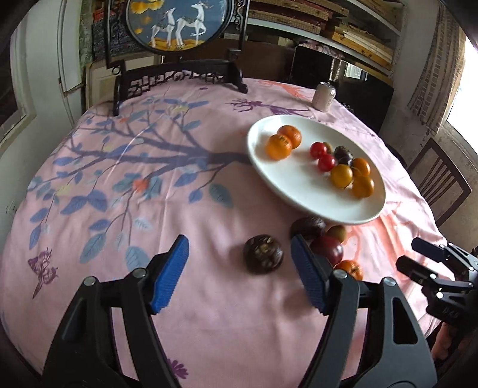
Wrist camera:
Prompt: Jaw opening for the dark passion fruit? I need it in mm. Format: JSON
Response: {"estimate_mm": 38}

